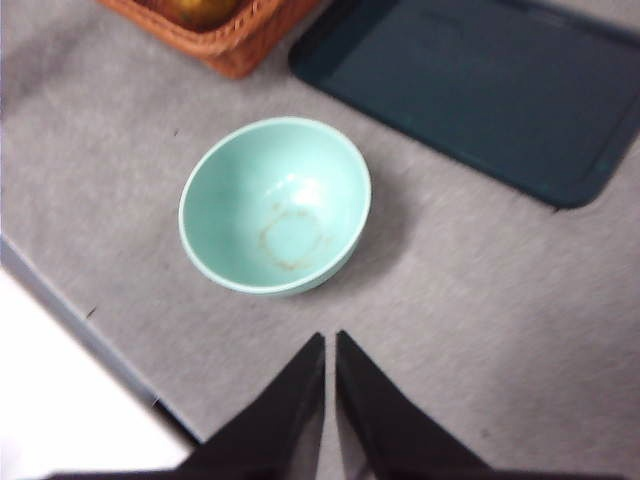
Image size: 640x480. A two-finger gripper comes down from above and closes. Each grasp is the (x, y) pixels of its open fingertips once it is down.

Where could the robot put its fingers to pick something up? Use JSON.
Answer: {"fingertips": [[175, 192], [267, 253]]}

